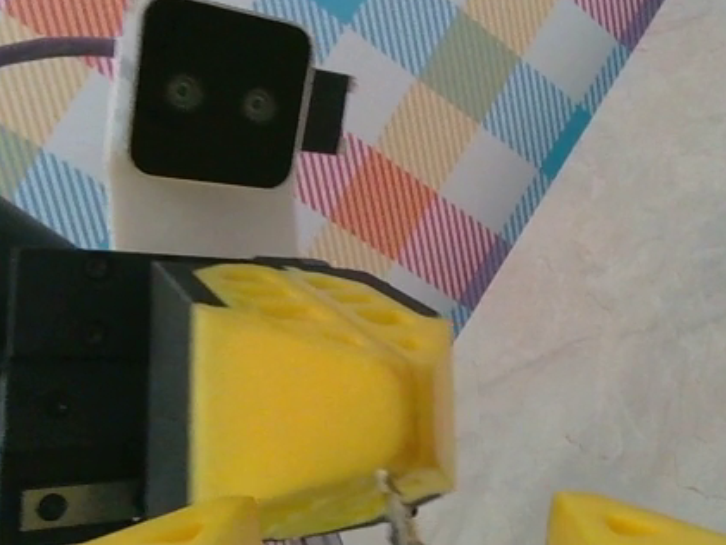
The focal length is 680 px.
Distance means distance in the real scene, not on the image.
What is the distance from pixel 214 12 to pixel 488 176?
2.021ft

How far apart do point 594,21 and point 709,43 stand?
0.207 meters

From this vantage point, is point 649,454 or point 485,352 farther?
point 485,352

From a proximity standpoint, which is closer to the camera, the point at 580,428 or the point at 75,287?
the point at 75,287

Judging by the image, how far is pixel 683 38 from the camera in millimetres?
606

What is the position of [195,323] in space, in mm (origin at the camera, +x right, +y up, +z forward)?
(-27, -8, 110)

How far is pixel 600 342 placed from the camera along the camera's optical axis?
1.574ft

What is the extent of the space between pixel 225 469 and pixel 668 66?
625 mm

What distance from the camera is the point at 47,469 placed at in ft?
0.489

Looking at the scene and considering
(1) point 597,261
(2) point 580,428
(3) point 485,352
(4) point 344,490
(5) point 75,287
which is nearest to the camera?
(4) point 344,490

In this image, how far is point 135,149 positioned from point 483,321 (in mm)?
526

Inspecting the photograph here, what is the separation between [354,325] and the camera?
0.378ft

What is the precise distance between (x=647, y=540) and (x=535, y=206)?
2.349 feet

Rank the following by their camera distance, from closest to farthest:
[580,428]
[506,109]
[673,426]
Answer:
[673,426]
[580,428]
[506,109]

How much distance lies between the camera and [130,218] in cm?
16.4

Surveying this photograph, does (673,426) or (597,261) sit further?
(597,261)

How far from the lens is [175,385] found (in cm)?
12.1

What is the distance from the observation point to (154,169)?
16.0cm

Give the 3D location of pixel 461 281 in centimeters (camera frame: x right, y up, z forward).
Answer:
(11.0, -1.1, 75.3)

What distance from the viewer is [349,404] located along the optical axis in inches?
3.88

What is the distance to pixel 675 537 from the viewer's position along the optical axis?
0.074m

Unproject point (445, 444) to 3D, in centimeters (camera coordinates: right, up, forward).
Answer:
(1.3, -2.6, 10.3)

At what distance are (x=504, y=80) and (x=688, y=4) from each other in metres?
0.193
